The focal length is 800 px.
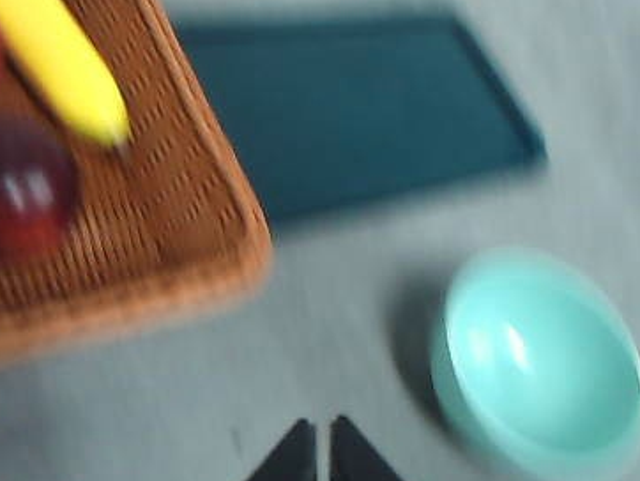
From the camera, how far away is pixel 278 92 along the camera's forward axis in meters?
0.52

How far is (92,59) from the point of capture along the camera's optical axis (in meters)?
0.41

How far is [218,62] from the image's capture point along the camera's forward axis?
51.2cm

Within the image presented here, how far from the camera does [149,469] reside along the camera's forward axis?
36.7 cm

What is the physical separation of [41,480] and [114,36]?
235 millimetres

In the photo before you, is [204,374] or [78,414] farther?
[204,374]

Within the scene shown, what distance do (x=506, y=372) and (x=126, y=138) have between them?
0.836 ft

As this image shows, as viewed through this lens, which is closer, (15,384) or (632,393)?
(15,384)

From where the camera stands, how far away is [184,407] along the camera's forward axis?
0.39 m

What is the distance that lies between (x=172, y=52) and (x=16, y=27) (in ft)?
0.25

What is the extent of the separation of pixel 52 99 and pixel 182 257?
0.10m

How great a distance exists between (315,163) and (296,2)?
5.73 inches

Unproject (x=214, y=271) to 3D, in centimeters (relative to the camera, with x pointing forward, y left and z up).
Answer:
(36.7, 4.8, -1.4)

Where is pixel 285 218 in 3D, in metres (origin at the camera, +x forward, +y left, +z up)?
(0.468, 0.020, 0.013)

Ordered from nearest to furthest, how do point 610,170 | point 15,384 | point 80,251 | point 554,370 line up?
point 15,384 < point 80,251 < point 554,370 < point 610,170

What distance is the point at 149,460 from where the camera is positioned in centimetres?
37.0

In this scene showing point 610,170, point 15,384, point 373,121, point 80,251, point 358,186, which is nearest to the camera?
point 15,384

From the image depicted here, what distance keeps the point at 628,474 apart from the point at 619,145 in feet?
0.91

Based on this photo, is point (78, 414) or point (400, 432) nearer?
point (78, 414)

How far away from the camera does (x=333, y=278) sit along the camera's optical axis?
464 mm

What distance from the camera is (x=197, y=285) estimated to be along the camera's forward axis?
353 millimetres

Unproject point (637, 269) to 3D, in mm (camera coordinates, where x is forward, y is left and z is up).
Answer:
(572, -226, -21)

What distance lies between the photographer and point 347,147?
51.8 cm
